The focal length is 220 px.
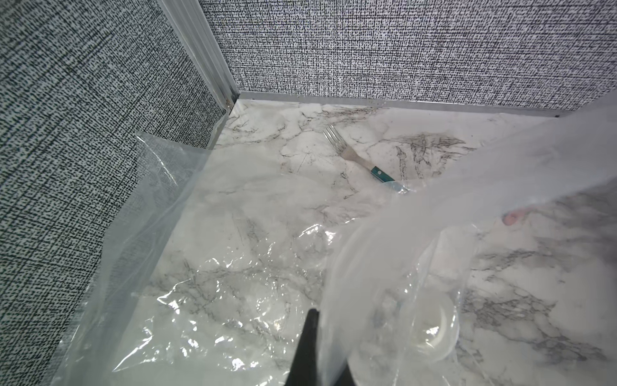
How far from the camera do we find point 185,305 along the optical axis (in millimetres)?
277

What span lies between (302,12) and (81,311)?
1.678 ft

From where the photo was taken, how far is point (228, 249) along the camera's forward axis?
303mm

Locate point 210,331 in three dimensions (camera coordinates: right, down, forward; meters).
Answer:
(-0.126, 0.153, 0.261)

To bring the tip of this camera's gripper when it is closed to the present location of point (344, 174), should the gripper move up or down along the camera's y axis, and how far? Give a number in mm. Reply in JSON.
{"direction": "up", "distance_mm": 83}

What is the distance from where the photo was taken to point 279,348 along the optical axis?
0.809ft

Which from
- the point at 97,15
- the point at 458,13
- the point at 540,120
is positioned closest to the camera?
the point at 97,15

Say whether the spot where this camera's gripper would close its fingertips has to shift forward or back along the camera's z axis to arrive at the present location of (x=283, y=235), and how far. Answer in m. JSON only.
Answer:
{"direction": "forward", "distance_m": 0.208}

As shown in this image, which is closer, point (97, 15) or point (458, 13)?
point (97, 15)

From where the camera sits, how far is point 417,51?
350 mm

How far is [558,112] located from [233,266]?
56.9 centimetres

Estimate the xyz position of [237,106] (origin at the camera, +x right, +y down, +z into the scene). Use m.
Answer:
(-0.154, -0.168, 0.429)

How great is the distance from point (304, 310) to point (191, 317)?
0.470 ft

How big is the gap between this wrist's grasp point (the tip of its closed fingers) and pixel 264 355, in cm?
20.0

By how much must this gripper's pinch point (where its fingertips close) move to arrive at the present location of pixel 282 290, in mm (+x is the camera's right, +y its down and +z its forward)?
(-41, 61, 178)

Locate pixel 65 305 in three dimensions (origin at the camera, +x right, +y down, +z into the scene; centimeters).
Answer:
(-31.2, 12.6, 26.8)

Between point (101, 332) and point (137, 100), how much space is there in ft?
0.979

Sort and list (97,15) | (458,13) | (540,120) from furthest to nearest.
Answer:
1. (540,120)
2. (458,13)
3. (97,15)

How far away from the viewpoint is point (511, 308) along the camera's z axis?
0.792 ft

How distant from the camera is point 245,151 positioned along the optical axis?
377 millimetres

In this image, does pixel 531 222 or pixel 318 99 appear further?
pixel 318 99

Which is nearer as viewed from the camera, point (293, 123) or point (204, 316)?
point (204, 316)

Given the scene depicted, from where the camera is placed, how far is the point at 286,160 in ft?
1.178

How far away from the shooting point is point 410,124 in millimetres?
366

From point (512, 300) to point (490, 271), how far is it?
1.32 inches

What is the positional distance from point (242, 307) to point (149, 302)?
0.129 meters

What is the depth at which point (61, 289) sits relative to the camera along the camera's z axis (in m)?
0.264
